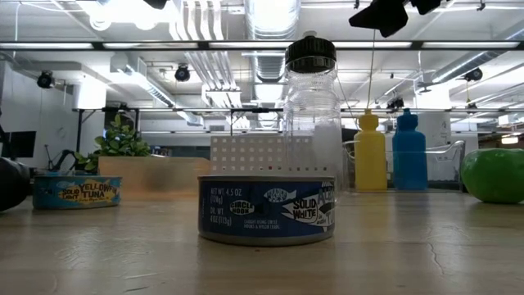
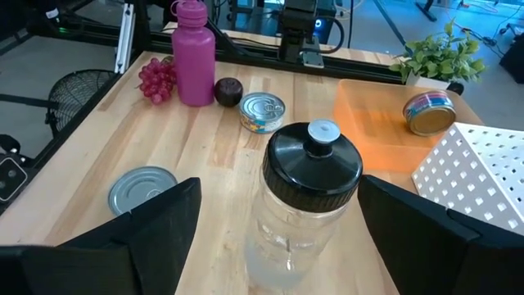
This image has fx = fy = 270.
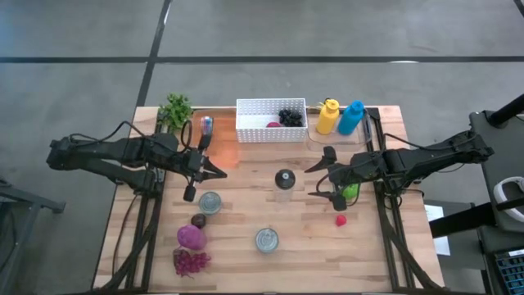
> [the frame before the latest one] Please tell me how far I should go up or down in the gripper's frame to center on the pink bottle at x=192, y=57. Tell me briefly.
Estimate: 3.5 cm up.
